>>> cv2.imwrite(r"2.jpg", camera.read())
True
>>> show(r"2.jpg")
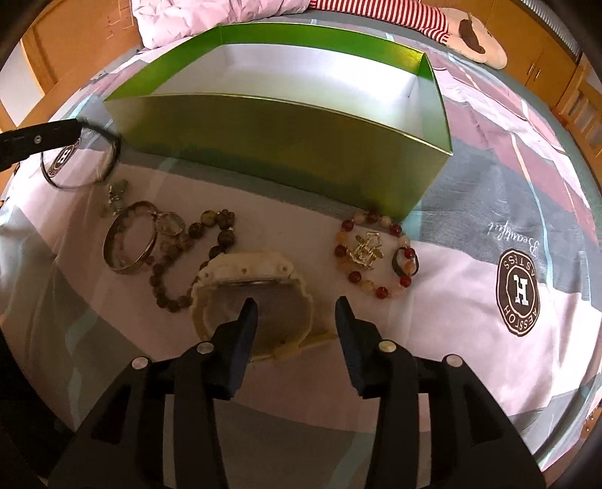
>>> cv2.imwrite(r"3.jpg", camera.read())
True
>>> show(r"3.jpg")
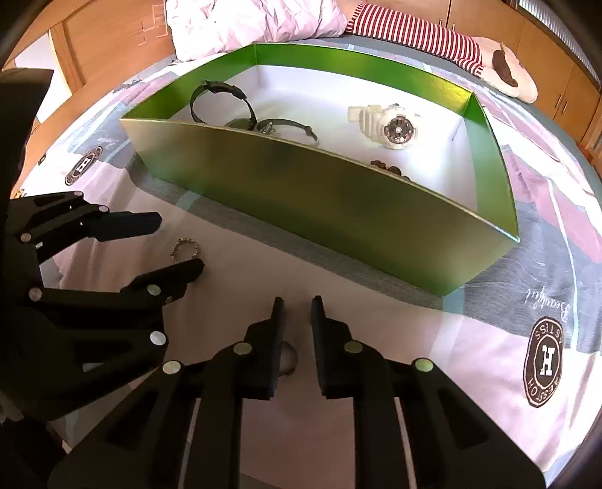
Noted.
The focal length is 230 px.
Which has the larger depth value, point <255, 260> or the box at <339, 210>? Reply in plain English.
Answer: Comparing the box at <339, 210> and point <255, 260>, the more distant object is point <255, 260>.
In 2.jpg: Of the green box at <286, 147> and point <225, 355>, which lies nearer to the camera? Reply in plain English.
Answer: Of the green box at <286, 147> and point <225, 355>, the lower depth value goes to point <225, 355>.
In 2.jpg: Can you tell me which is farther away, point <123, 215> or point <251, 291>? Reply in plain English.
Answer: Checking point <123, 215> against point <251, 291>, the farther from the camera turns out to be point <123, 215>.
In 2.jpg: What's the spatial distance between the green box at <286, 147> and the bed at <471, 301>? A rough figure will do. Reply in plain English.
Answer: As the crow flies, the green box at <286, 147> to the bed at <471, 301> is 17 cm.
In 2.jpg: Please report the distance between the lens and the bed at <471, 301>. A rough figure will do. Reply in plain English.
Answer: The bed at <471, 301> sits 13 cm from the camera.
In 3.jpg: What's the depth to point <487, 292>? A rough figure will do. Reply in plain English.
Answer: Along the camera's viewing axis, point <487, 292> is 12 cm out.
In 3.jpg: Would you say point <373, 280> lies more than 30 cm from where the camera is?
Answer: no
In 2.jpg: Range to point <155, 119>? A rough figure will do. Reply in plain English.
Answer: The distance between the lens and point <155, 119> is 13 cm.
